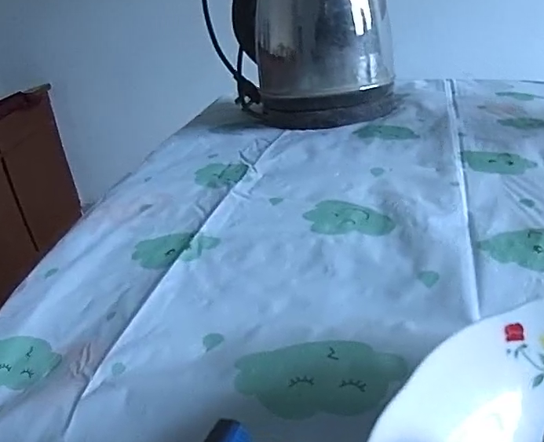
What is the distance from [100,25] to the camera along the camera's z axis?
6.314 ft

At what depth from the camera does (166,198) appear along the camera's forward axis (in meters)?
0.409

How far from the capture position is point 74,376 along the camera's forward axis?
229mm

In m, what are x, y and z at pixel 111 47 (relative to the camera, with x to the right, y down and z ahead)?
(-0.738, -0.772, 1.962)

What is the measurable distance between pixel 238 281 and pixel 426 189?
156 millimetres

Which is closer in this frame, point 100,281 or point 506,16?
point 100,281

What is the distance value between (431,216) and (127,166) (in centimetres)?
211.4

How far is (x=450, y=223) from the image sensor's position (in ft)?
0.952

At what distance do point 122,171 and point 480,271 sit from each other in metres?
2.207

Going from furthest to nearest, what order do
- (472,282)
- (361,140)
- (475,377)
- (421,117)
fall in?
(421,117) → (361,140) → (472,282) → (475,377)

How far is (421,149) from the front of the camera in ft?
1.352

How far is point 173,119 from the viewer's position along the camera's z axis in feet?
6.750

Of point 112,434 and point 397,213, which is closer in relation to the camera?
point 112,434

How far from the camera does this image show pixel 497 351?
143 millimetres

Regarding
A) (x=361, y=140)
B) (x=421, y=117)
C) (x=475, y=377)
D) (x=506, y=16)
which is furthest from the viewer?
(x=506, y=16)

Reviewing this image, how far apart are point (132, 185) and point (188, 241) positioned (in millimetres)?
151

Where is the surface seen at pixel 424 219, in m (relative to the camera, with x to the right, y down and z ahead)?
(0.098, -0.002, 0.300)

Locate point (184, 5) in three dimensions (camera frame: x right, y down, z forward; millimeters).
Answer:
(-392, -872, 1799)

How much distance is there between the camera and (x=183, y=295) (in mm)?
275

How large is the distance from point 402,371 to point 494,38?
1689 mm

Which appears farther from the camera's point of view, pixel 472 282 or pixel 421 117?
pixel 421 117

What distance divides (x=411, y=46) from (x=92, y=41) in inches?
53.95

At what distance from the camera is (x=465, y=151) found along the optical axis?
15.55 inches
